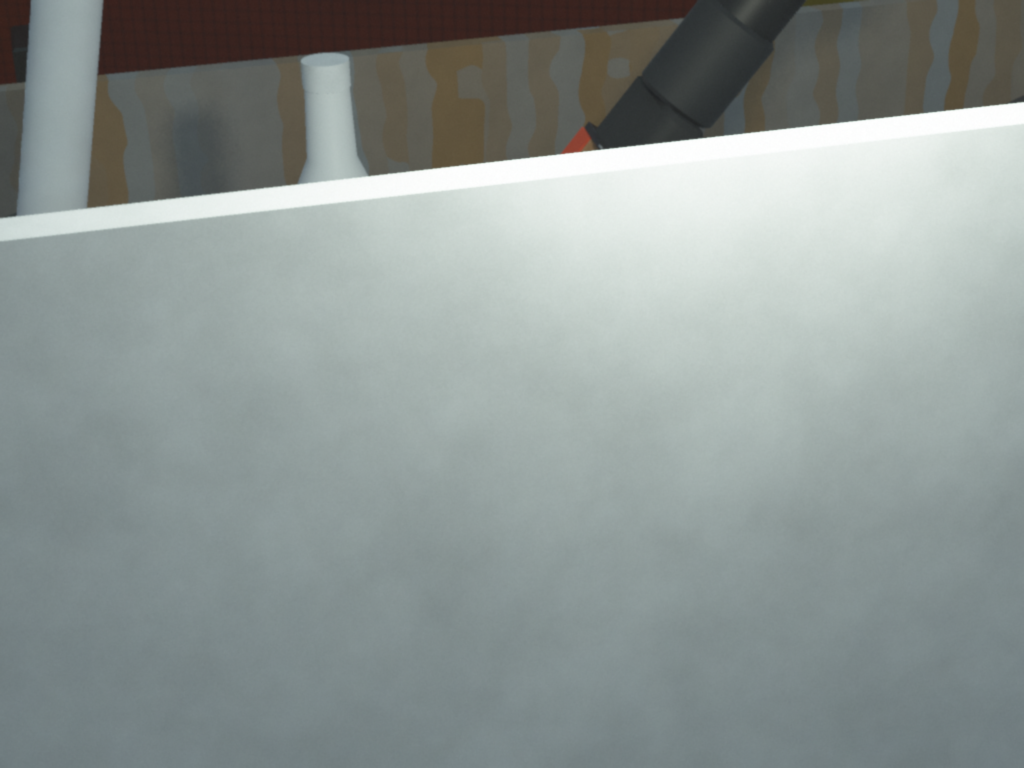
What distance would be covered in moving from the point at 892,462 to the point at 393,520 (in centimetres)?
18.8

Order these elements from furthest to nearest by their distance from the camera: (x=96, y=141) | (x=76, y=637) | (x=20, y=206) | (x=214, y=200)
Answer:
(x=96, y=141)
(x=20, y=206)
(x=76, y=637)
(x=214, y=200)

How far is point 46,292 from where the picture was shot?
568mm

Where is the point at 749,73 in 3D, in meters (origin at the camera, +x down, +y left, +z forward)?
(-0.203, -0.155, 1.199)

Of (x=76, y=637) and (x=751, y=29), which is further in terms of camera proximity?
(x=751, y=29)

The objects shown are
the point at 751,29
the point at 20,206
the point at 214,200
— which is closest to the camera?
the point at 214,200

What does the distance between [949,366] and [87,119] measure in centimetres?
84.8

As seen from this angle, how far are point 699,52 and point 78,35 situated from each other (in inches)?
17.93

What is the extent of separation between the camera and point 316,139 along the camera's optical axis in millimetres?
1151

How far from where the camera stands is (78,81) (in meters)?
1.33

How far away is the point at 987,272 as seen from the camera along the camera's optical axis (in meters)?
0.66

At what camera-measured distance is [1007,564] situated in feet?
2.35

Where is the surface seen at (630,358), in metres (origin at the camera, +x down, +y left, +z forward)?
(-0.009, -0.041, 0.632)

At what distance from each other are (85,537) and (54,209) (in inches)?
31.03

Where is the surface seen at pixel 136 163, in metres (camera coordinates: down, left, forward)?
(-0.196, 0.333, 1.626)

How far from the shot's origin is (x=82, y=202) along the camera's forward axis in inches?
53.70

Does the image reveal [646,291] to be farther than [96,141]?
No

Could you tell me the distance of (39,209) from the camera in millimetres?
1348

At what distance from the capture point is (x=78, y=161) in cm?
134.9

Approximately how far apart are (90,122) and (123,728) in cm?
79.6

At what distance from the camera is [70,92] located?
52.34 inches

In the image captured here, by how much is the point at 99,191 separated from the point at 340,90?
555 millimetres

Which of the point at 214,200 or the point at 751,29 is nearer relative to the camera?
the point at 214,200
